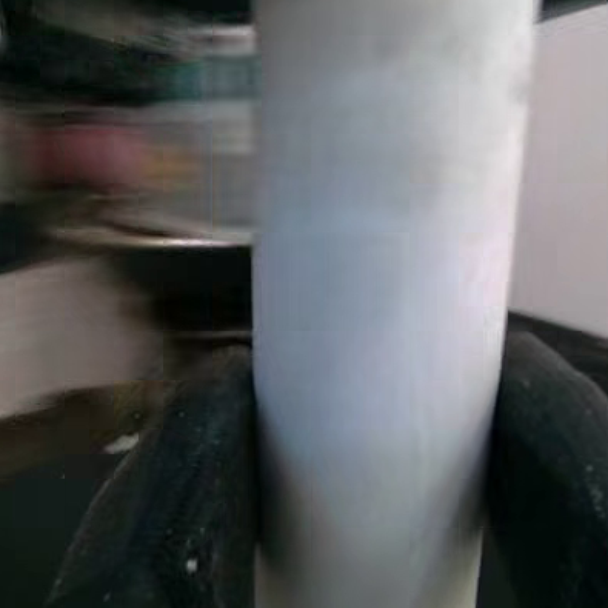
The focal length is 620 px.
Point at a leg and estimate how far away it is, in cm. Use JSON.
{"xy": [382, 245], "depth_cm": 6.6}
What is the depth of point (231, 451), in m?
0.071
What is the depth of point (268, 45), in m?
0.069
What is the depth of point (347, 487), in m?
0.072
